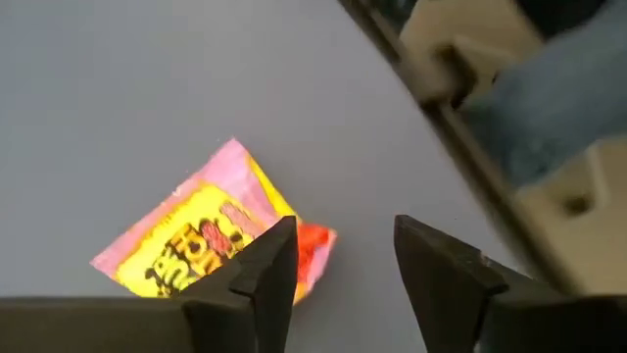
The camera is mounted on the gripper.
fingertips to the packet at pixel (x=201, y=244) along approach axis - 1.2 cm.
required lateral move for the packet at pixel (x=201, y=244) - Left.
